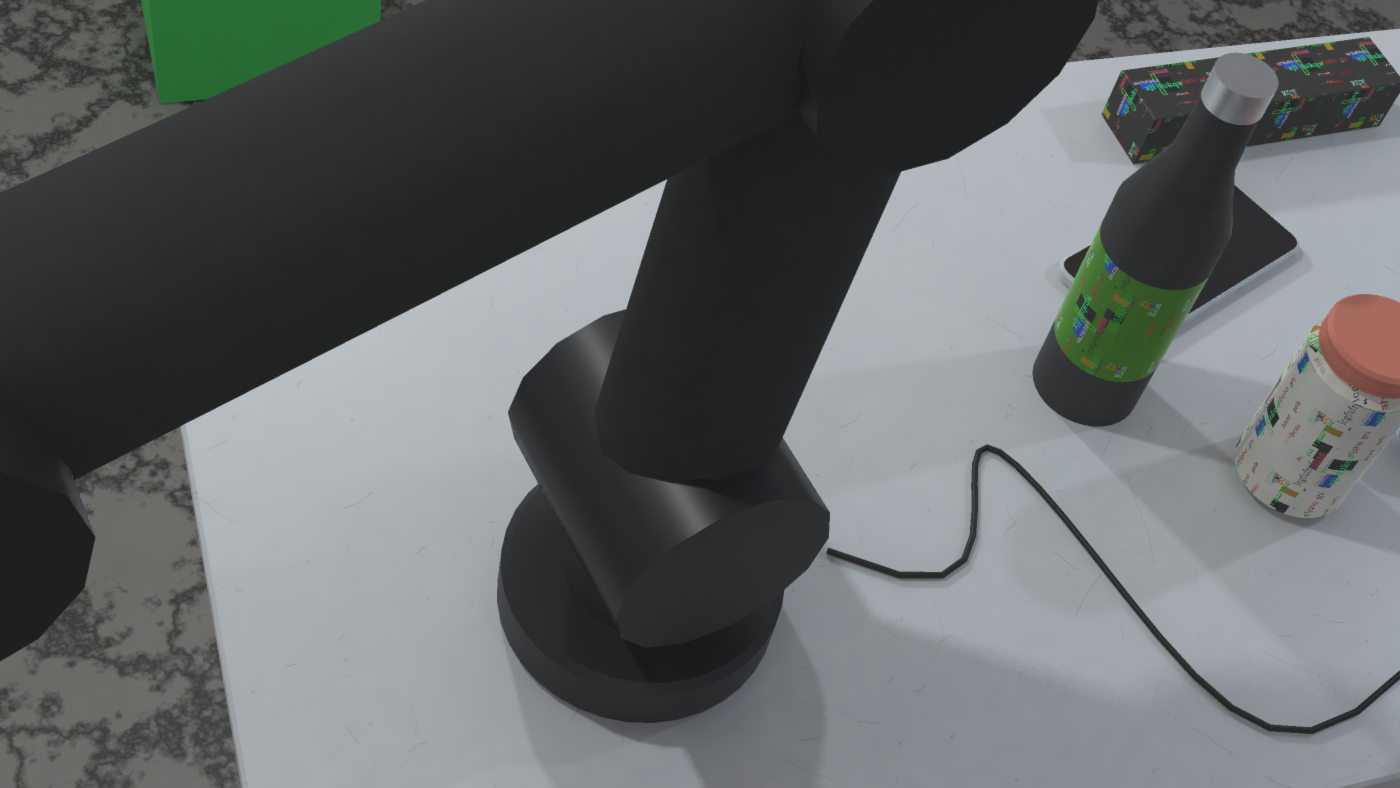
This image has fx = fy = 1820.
The breadth of the bottle is about 2.3 inches.
The box near (1296, 110) and the jar near (1327, 411) are 11.9 inches apart.
Given the box and the bottle, the farther one from the lens is the box.
